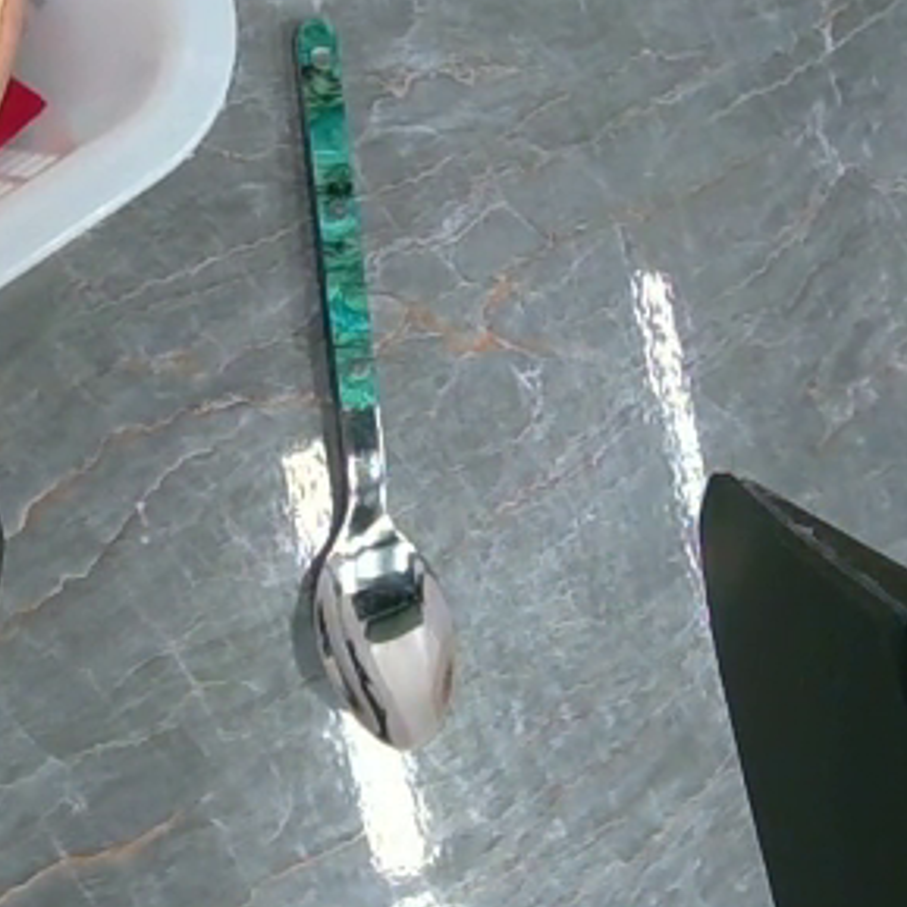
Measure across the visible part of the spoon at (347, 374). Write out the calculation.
True span ≈ 21.1 cm
Endpoints: (298, 25), (401, 749)
Span in pixels = √((401 - 298)² + (749 - 25)²) = 731 px
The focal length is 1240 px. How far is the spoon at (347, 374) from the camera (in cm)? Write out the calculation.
Distance from the camera = focal length · true span / span in pixels = 1240 · 21.1 / 731 = 35.8 cm
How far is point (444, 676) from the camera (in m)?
0.35
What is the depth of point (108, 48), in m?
0.27
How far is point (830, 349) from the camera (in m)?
0.43
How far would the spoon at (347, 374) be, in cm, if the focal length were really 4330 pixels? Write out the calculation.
Distance from the camera = focal length · true span / span in pixels = 4330 · 21.1 / 731 = 125.0 cm
